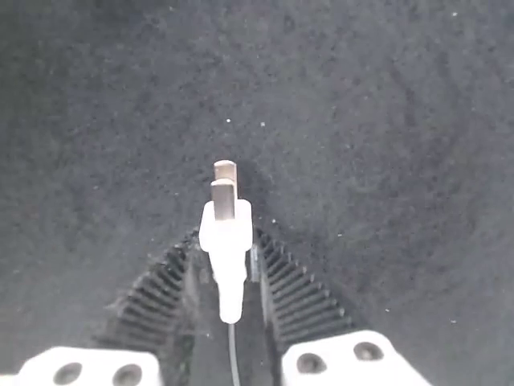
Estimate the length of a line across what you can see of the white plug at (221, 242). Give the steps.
True size ≈ 1.6 cm
Edge pixels: (199, 242), (251, 242)
Size in the image = 251 - 199 = 52 px
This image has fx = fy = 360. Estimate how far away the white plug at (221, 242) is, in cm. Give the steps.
Depth = focal length * true size / size in the image = 360 * 1.6 / 52 = 11.1 cm
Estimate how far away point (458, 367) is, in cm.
15.8
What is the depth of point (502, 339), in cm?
15.6
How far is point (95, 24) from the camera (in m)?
0.10
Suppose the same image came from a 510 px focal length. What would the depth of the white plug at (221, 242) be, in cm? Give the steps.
Depth = focal length * true size / size in the image = 510 * 1.6 / 52 = 15.7 cm
